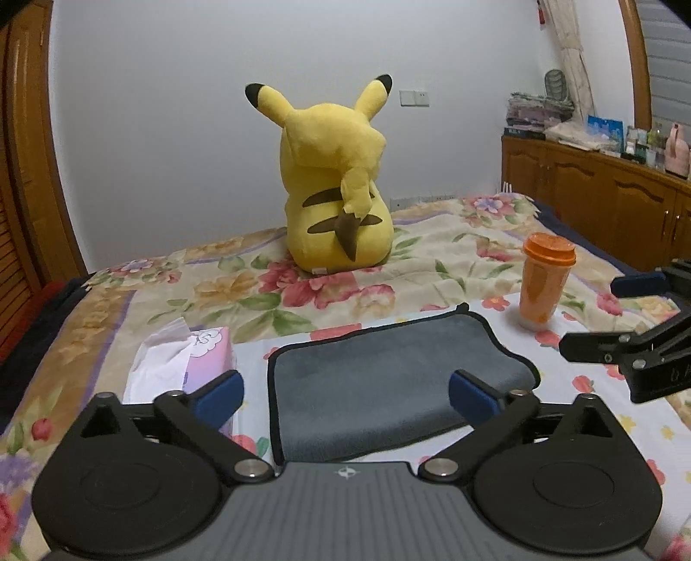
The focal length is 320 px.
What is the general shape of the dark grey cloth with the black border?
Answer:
The cloth is roughly rectangular.
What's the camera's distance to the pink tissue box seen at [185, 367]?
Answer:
Relative to the camera, the pink tissue box seen at [185, 367] sits at a depth of 31.5cm.
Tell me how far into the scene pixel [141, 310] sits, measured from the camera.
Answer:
The picture puts pixel [141, 310] at a depth of 56.9cm.
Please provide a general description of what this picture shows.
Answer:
The picture shows a bedroom in which a yellow plush toy, an orange cup, a tissue box and a dark grey cloth rest on a floral-covered bed, with black gripper parts visible in the foreground.
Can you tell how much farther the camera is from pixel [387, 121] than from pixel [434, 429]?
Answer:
Taking pixel [434, 429] as the reference, pixel [387, 121] is farther away by 118.7cm.
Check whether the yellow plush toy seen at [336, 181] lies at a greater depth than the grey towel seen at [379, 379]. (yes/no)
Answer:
Yes
